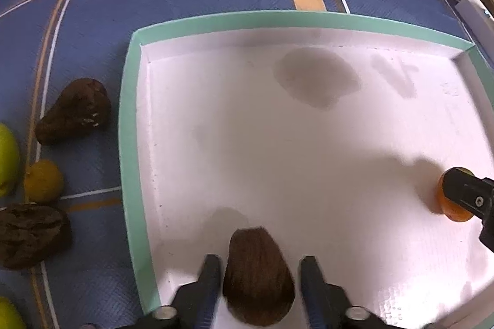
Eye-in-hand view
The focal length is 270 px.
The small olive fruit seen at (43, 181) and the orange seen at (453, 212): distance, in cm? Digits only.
23.5
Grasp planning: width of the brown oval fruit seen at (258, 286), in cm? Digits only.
2.9
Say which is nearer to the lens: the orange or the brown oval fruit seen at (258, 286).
brown oval fruit
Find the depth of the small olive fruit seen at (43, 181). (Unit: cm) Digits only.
11.2
